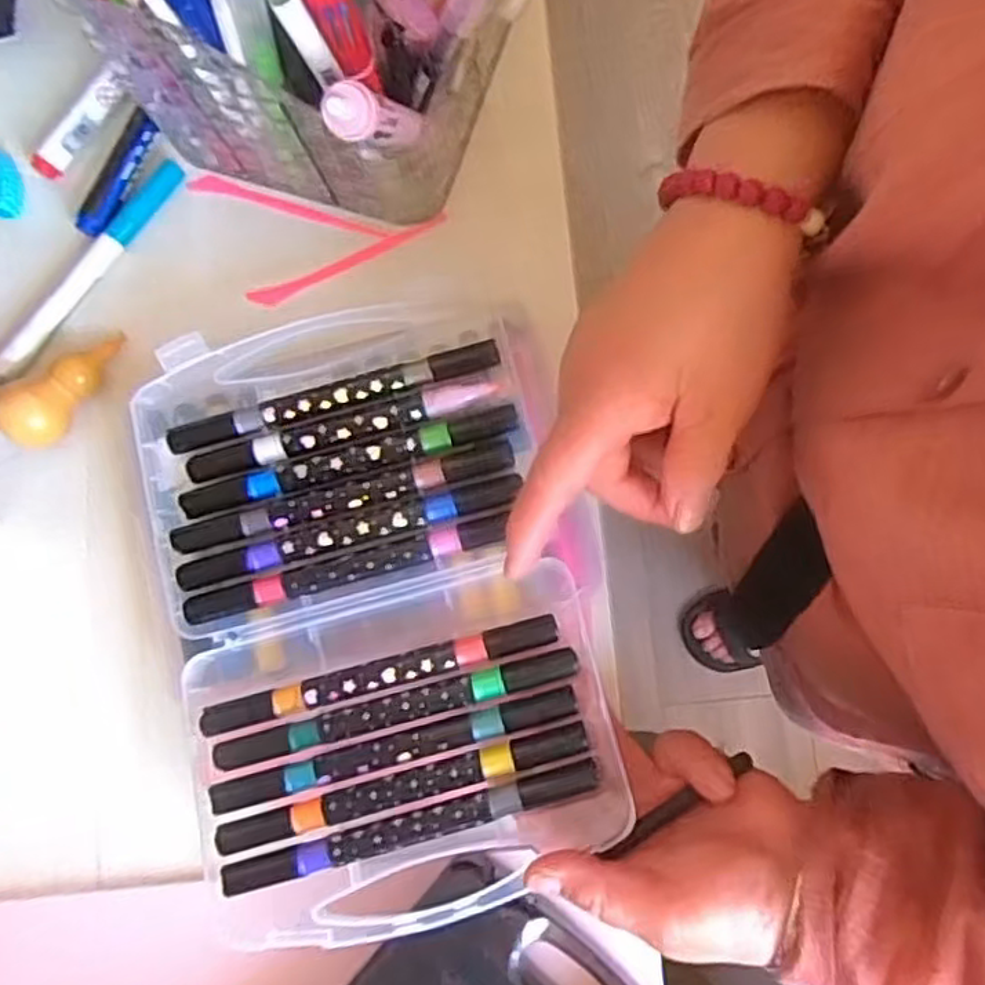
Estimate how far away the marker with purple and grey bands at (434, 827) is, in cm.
32.6
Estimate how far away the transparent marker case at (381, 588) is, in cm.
35.0
